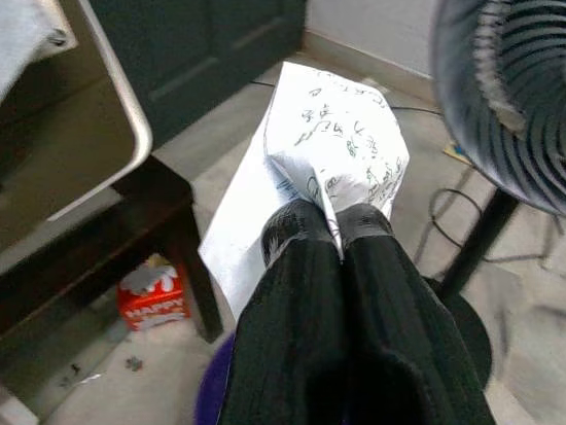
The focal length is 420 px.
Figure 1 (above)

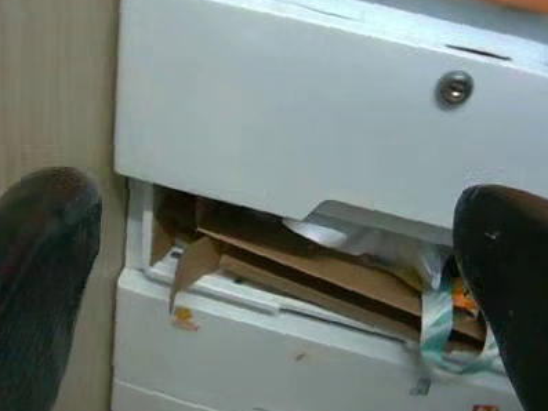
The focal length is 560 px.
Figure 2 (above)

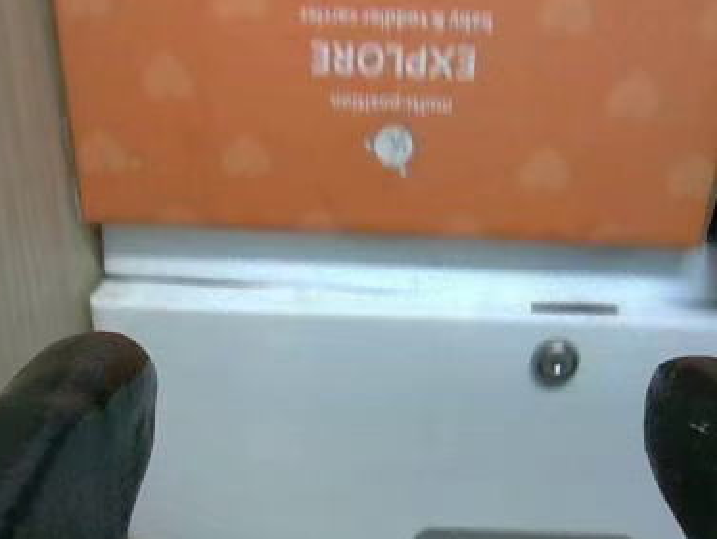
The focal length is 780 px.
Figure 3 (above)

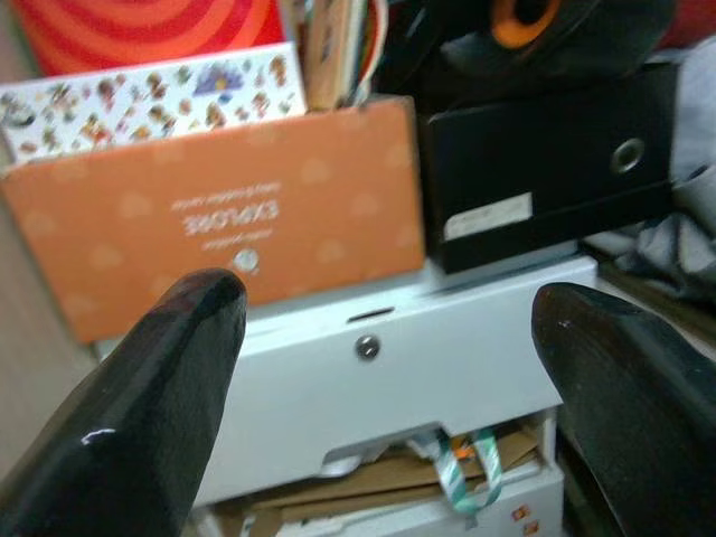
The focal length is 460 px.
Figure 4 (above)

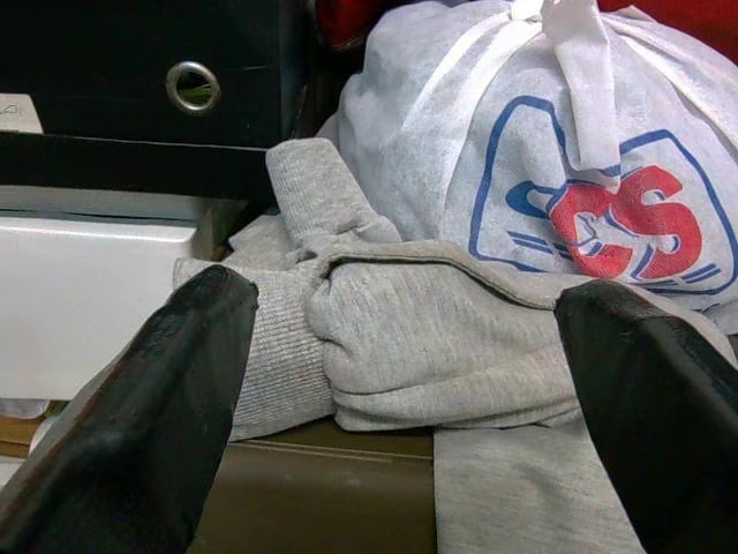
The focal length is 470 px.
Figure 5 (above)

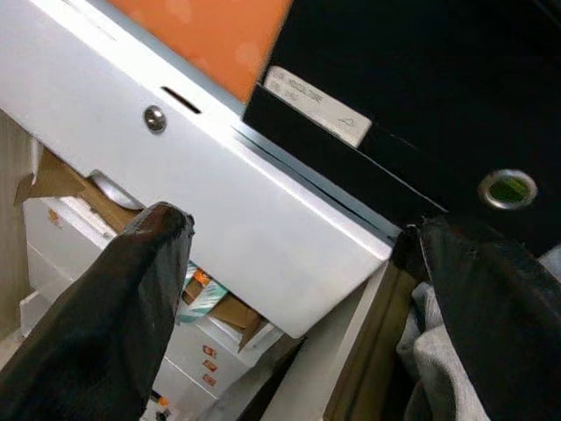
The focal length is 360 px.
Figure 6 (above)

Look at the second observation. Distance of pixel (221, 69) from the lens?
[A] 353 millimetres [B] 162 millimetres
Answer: A
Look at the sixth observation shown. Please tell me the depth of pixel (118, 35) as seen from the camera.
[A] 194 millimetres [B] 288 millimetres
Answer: B
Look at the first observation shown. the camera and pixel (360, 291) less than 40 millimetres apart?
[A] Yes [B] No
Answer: B
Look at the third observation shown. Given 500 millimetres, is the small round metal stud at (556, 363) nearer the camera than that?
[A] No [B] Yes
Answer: B
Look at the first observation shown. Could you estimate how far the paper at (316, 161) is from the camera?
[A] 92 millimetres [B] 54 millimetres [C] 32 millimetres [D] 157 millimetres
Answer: A
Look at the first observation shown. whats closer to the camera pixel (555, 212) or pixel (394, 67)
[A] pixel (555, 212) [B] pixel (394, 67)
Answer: A
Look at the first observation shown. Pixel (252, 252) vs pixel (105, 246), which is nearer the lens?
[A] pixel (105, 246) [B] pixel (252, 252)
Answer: B
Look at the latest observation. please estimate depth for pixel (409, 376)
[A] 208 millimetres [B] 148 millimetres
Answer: A
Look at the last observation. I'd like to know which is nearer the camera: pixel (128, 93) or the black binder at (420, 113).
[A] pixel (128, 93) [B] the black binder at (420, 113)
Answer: B
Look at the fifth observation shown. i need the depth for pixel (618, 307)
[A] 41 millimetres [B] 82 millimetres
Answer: B
